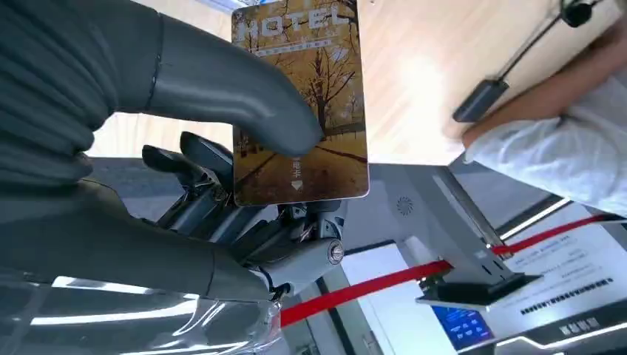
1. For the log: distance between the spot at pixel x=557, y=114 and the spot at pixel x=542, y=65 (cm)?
approximately 9.0 cm
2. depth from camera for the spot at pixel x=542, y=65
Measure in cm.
approximately 46.2 cm
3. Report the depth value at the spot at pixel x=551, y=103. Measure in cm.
approximately 49.1 cm
